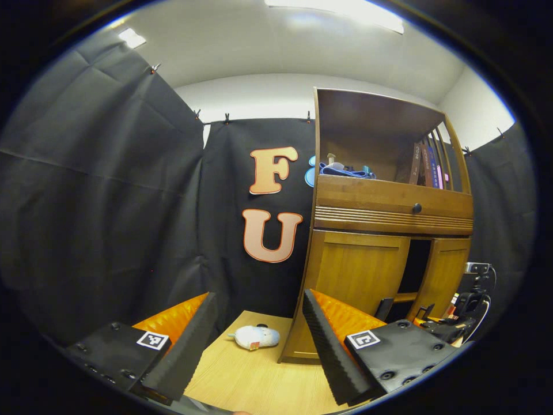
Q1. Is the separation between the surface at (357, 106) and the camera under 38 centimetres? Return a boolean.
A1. false

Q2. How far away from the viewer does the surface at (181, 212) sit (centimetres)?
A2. 88.8 centimetres

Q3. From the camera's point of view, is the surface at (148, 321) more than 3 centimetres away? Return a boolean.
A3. true

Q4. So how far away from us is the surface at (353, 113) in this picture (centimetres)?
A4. 68.5 centimetres

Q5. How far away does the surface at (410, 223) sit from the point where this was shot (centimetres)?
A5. 39.3 centimetres

